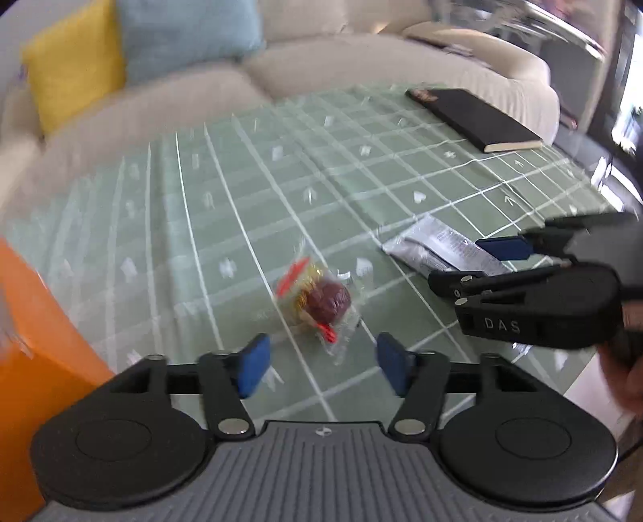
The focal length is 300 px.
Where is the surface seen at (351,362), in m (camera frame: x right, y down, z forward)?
(0.018, 0.060, 0.185)

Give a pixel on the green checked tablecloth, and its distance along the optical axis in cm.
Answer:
[249,193], 29.4 cm

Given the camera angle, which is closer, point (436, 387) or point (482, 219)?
point (436, 387)

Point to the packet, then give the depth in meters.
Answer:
(438, 247), 0.225 meters

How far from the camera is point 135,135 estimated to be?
430mm

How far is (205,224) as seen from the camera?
27.0 cm

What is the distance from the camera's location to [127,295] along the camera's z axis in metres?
0.222

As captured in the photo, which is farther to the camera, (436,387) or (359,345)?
(359,345)

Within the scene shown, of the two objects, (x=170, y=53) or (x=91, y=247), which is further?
(x=170, y=53)

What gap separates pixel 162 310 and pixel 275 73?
1.909ft

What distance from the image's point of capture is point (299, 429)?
0.198ft

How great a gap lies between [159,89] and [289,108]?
1.408 feet

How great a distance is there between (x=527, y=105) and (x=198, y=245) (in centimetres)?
98.8

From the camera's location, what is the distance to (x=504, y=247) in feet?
0.646

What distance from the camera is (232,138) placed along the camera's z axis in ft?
1.232

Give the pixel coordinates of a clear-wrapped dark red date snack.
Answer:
[322, 301]

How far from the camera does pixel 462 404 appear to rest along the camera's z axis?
158 millimetres

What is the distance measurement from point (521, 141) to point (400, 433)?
455mm

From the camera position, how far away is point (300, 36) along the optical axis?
30.55 inches

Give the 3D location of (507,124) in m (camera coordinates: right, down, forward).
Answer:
(0.294, -0.230, 0.372)
